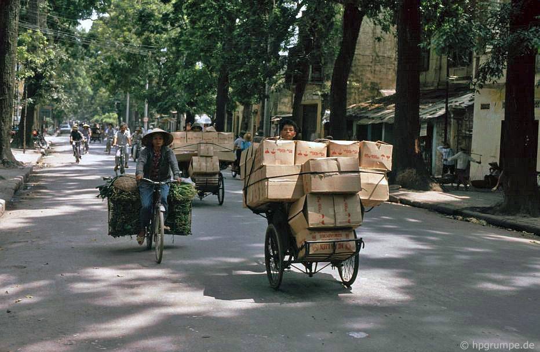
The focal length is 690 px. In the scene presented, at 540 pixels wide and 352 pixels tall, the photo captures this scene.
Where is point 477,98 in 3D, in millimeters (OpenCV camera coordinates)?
(7810, -2919, 25953)

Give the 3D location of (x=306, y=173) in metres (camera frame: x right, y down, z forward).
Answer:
(0.35, -0.02, 6.68)

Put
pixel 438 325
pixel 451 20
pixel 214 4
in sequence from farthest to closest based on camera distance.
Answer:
pixel 214 4
pixel 451 20
pixel 438 325

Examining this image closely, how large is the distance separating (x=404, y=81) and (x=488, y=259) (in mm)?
12379

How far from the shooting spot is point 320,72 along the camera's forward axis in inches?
1743

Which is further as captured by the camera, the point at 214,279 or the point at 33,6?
the point at 33,6

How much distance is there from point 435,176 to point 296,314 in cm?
2448

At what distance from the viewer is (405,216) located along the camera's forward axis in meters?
14.8

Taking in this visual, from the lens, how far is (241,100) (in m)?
36.5

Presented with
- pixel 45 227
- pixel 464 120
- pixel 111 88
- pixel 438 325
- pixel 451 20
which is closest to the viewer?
pixel 438 325

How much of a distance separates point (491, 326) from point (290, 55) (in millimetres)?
27028

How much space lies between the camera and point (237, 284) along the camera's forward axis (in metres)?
7.34

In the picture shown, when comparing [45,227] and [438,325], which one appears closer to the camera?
[438,325]

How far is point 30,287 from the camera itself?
6941mm

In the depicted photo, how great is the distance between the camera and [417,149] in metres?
21.0

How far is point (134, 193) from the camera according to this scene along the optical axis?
9078 millimetres

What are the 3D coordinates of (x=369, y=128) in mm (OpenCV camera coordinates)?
(5453, -2592, 37656)

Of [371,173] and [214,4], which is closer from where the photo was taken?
[371,173]

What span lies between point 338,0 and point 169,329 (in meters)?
18.6

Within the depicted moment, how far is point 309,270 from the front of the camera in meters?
7.54

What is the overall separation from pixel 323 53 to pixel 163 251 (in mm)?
23351

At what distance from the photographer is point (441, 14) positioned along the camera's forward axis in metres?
21.9

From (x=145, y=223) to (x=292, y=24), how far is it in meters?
23.4
